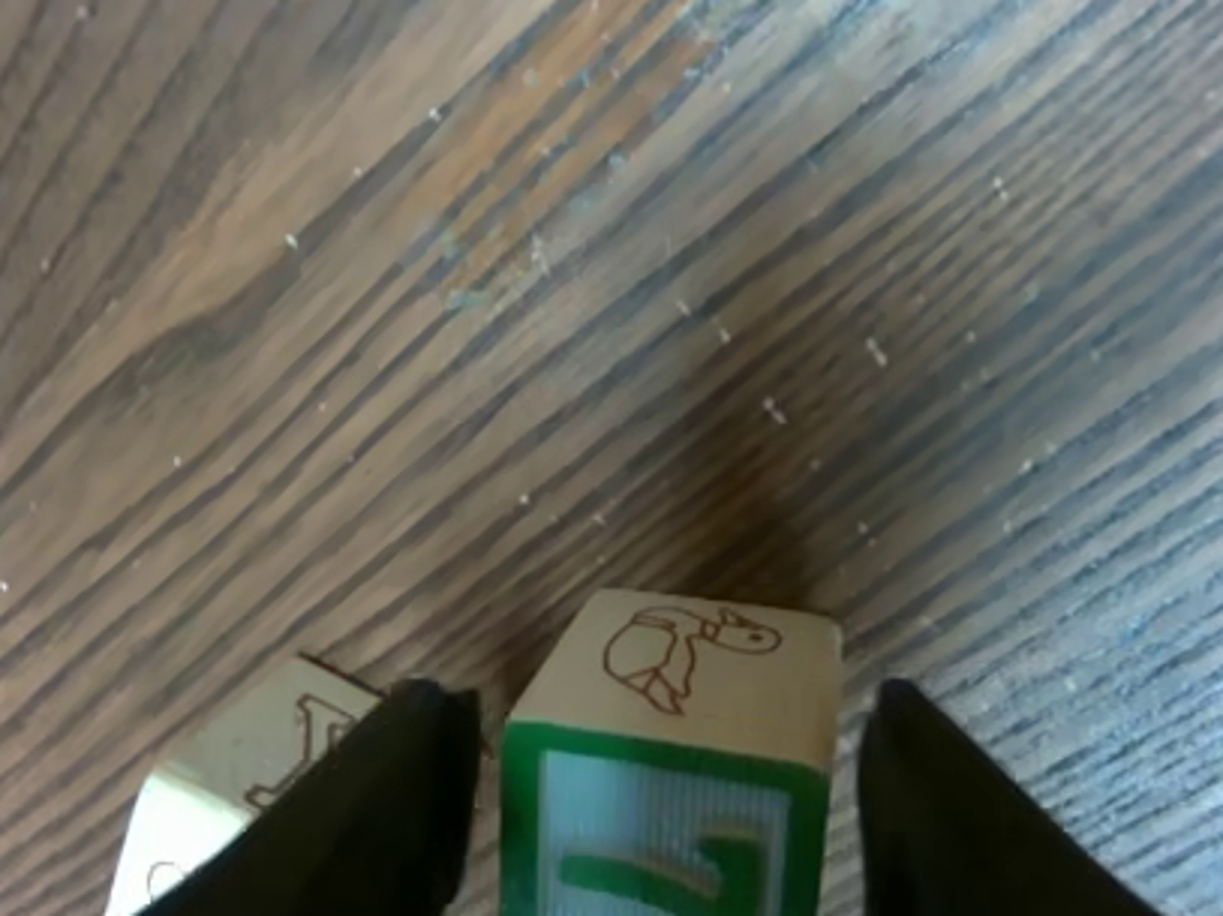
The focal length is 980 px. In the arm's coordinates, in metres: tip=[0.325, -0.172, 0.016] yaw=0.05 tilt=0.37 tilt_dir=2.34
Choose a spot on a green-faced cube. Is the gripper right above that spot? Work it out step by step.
Green-faced cube: at (662, 824)
Going straight down, the gripper lands at: (625, 735)
Gap right in the picture ≈ 0.006 m
Gap up in the picture ≈ -0.003 m
Picture right, in the arm's axes = (cos(yaw), sin(yaw)) = (cos(0.05), sin(0.05)) = (0.999, 0.050)
Picture up, in the arm's axes = (-sin(yaw), cos(yaw)) = (-0.050, 0.999)
Move = gap right * picture right + gap up * picture up = 0.006 * (0.999, 0.050) + (-0.003) * (-0.050, 0.999) = (0.006, -0.003) m
Target = tip + move = (0.325, -0.172) + (0.006, -0.003) = (0.331, -0.175) m
Length of the move = sqrt(0.006^2 + (-0.003)^2) = 0.007 m
Lined up (within 0.02 m)? 0.007 < 0.02, so yes
